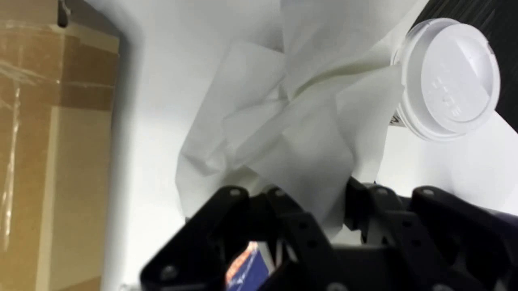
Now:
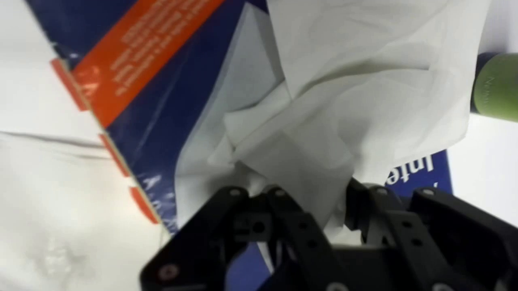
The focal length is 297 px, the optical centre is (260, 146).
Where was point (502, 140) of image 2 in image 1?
hidden
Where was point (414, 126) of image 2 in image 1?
hidden
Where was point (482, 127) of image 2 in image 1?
hidden
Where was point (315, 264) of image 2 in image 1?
on the gripper
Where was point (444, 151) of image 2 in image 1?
hidden
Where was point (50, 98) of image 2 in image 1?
hidden
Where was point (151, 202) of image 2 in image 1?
out of view
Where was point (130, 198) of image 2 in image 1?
out of view
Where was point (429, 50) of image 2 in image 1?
hidden
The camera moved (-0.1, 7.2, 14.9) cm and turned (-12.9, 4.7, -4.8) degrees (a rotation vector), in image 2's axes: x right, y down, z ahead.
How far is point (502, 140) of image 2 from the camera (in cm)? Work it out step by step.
Same point in image 1: hidden, so can't triangulate
Estimated depth: about 28.6 cm
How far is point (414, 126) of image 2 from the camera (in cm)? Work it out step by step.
Same point in image 1: hidden, so can't triangulate
Estimated depth: about 16.8 cm
